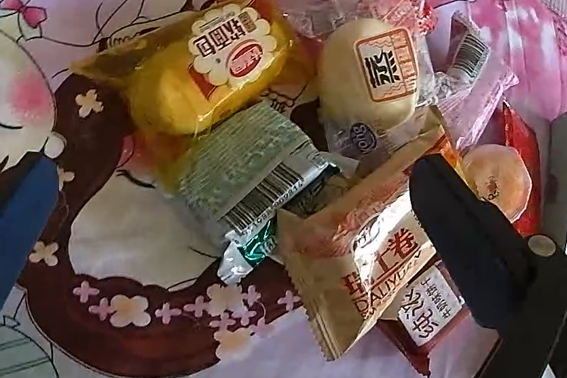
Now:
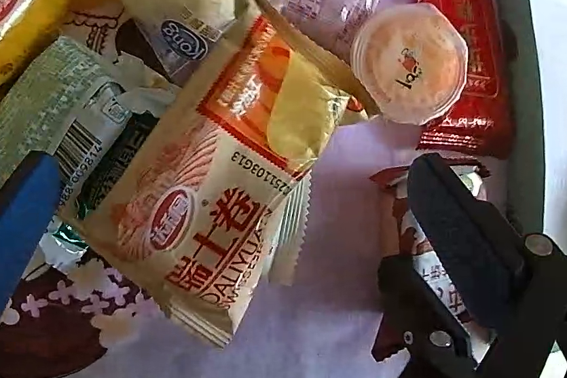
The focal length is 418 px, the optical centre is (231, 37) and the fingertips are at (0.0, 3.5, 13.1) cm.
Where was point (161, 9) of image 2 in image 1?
[361, 114]
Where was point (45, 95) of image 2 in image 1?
[252, 140]
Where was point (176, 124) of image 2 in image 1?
[388, 176]
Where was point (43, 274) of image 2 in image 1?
[188, 287]
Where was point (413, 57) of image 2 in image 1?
[495, 183]
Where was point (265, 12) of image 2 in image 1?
[447, 133]
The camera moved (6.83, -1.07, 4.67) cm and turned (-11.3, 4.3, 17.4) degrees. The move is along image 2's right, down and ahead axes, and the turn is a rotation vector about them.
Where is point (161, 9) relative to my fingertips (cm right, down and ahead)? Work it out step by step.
Same point in image 1: (361, 114)
Lens distortion: small
Corrected for the turn = (361, 114) rotated by (11.3, -4.3, -17.4) degrees = (331, -5)
Shift in x = 331 - 161 = 170 px
Pixels from centre = 331 - 231 = 100 px
Depth = (focal length * move right - pixels from centre * move ahead) / shift = (418 * 6.83 - 100 * 4.67) / 170 = (2854.94 - 467) / 170 = 2387.94 / 170 = 14.0 cm
Right of the camera = (x - centre x) * depth / focal length = (161 - 231) * 14.0 / 418 = -2.3 cm
Down from the camera = (y - centre y) * depth / focal length = (9 - 37) * 14.0 / 418 = -0.9 cm
From the fingertips = (right, down, depth) - fingertips = (-2.3, -0.9, 14.0) - (0.0, 3.5, 13.1) = (-2.3, -4.4, 0.9) cm
If I closed now, would that point be between the fingertips? no
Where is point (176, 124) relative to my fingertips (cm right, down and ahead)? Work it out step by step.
Same point in image 1: (388, 176)
Lens distortion: too large to triangulate
Depth ~ 10.9 cm
Right of the camera = (x - centre x) * depth / focal length = (176 - 231) * 10.9 / 418 = -1.4 cm
Down from the camera = (y - centre y) * depth / focal length = (124 - 37) * 10.9 / 418 = 2.3 cm
From the fingertips = (right, down, depth) - fingertips = (-1.4, 2.3, 10.9) - (0.0, 3.5, 13.1) = (-1.4, -1.2, -2.2) cm
If I closed now, would that point be between the fingertips? maybe
